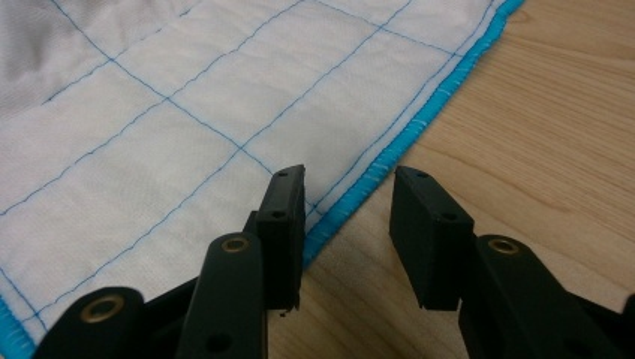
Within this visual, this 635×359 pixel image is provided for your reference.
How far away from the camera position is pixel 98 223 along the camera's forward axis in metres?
0.118

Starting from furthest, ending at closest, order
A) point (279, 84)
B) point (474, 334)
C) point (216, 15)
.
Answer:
point (216, 15)
point (279, 84)
point (474, 334)

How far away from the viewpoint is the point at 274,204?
0.076 meters

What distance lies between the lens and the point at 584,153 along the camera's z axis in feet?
0.399

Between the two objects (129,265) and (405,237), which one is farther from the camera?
(129,265)

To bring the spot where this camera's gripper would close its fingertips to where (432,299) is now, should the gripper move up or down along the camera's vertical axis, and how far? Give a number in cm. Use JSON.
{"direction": "down", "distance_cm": 2.1}

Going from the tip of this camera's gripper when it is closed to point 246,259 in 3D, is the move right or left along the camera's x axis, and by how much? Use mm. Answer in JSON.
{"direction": "left", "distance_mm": 22}

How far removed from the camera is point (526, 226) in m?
0.109

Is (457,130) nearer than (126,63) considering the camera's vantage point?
Yes

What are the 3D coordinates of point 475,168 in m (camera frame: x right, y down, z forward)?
(0.059, -0.004, 0.121)

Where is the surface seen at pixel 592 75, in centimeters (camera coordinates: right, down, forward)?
(12.0, -4.5, 14.0)

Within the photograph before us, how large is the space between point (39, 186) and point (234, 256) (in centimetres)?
11.5

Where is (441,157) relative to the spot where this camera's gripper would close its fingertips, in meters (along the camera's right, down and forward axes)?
(0.038, -0.015, 0.012)

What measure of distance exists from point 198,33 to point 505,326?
0.179m

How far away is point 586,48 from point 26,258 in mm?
245

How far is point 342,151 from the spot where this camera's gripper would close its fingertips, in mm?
23

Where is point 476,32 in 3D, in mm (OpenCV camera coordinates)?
(76, -70, 154)

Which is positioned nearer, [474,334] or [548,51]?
[474,334]

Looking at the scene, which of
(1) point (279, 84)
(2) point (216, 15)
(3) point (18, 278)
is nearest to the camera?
(3) point (18, 278)

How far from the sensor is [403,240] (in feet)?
0.280

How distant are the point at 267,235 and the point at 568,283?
0.095 meters

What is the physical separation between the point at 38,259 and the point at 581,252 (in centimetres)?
18.3

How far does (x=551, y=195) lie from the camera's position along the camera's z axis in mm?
114

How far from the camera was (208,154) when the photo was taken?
0.130m

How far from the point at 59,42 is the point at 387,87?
6.84 inches

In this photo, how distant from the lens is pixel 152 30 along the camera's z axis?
0.172 m

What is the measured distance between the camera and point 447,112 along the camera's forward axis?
135 millimetres
